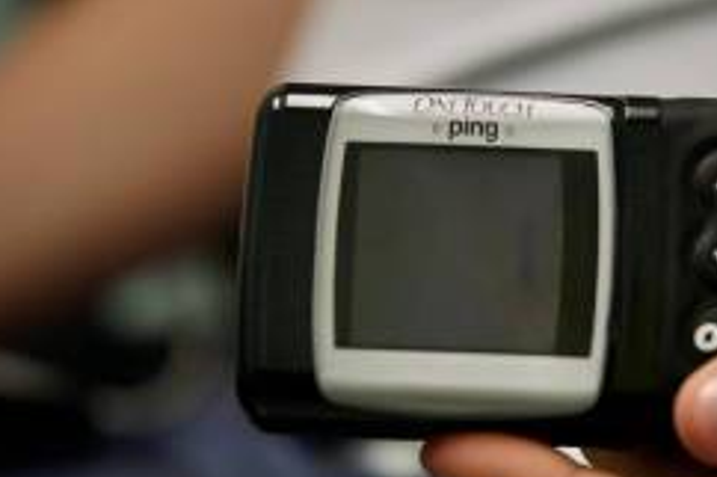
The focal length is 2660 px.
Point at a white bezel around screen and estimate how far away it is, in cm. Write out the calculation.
Location: (439, 365)
Edge pixels: (445, 416), (475, 96)
Apparent span = √((475 − 445)² + (416 − 96)²) = 321 px
True span ≈ 4.0 cm
Depth = focal length × true span ÷ apparent span = 2660 × 4.0 ÷ 321 = 33.1 cm
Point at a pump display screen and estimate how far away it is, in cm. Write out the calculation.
Location: (466, 250)
Edge pixels: (339, 244), (597, 253)
Apparent span = √((597 − 339)² + (253 − 244)²) = 258 px
True span ≈ 3.3 cm
Depth = focal length × true span ÷ apparent span = 2660 × 3.3 ÷ 258 = 34.0 cm
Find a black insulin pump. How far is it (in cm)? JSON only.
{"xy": [511, 250], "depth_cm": 33.9}
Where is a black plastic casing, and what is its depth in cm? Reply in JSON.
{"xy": [641, 250], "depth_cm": 33.6}
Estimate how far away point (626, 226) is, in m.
0.337
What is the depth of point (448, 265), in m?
0.339
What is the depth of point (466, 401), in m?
0.331
